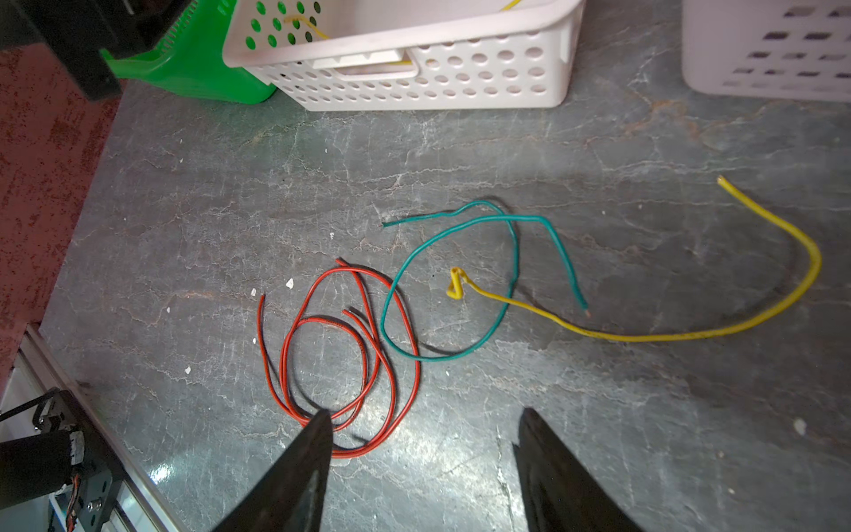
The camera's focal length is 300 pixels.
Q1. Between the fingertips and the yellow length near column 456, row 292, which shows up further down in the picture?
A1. the fingertips

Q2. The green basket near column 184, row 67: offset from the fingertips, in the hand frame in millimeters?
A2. left by 198, up by 111, forward by 223

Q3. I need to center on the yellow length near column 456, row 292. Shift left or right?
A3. right

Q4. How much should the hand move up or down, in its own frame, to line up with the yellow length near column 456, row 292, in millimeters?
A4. down by 24

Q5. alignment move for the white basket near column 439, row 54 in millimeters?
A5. right by 9, up by 110

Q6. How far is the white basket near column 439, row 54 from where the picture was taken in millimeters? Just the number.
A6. 172

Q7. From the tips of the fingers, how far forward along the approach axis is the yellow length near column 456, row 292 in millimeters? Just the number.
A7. 115

